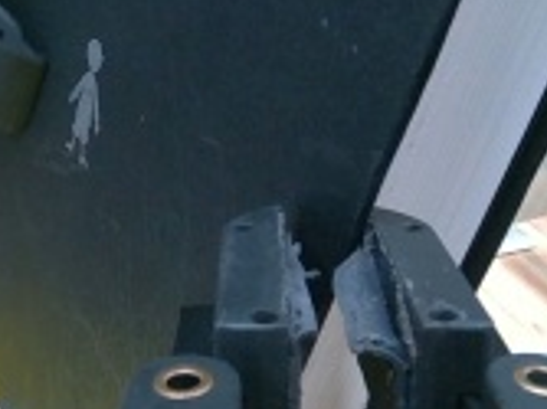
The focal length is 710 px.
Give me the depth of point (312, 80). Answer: Approx. 9.9 centimetres
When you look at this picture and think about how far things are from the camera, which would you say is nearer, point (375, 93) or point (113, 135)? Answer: Point (375, 93)
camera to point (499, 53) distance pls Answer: Approx. 9.0 centimetres
